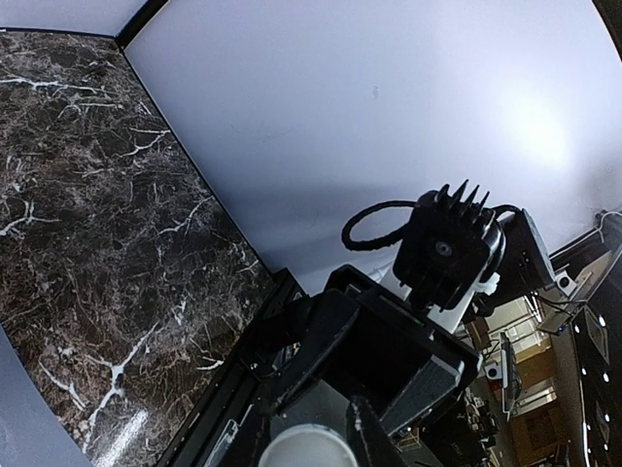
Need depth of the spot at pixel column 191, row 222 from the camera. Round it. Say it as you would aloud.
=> Fifty-nine centimetres
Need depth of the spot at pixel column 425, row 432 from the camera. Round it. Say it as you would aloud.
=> Two hundred eighty-one centimetres
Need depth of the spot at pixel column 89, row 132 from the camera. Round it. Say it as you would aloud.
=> Forty-six centimetres
